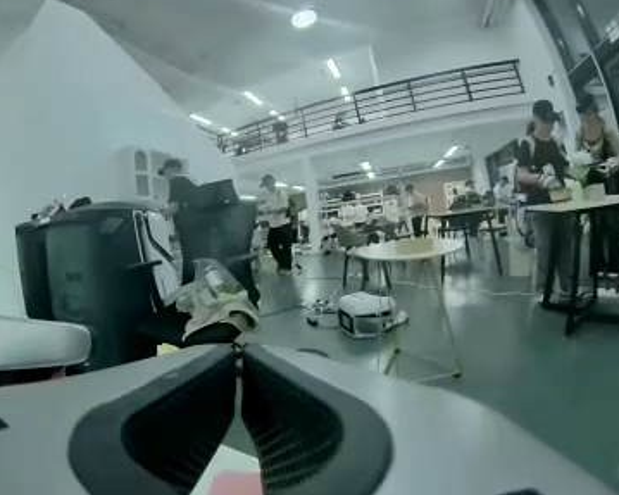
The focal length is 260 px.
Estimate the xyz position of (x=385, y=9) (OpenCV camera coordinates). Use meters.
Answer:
(2.131, -5.448, 4.831)

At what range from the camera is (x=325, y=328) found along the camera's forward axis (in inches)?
86.35

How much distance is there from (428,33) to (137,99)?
705.8 centimetres

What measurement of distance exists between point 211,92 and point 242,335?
8130 millimetres

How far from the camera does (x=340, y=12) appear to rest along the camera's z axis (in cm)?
489.1

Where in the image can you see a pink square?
[231,494]

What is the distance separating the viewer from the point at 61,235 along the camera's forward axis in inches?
38.53

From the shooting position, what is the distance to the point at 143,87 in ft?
9.182

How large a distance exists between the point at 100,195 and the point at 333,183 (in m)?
5.669

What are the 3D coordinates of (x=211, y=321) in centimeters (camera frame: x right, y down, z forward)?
(-41.5, 33.3, 106.9)

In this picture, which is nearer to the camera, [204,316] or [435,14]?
[204,316]

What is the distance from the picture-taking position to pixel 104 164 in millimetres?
2127

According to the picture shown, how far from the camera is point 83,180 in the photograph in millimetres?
1863

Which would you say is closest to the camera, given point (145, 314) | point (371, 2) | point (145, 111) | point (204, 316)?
point (204, 316)

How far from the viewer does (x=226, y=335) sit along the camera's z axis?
1049 mm

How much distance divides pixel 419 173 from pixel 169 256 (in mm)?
6843

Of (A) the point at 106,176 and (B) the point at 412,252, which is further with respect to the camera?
(A) the point at 106,176

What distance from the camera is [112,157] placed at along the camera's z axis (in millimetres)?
2252
